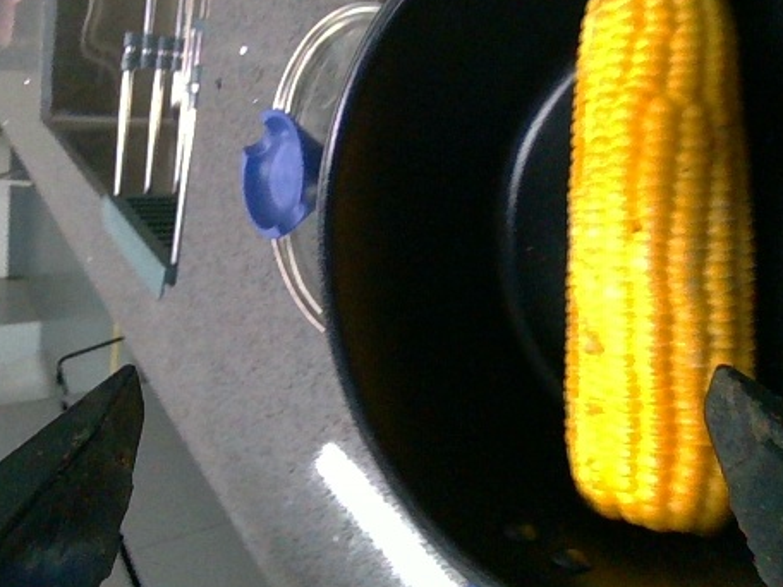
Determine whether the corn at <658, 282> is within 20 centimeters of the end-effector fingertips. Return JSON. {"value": true}
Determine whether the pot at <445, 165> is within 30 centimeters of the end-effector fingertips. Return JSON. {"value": true}
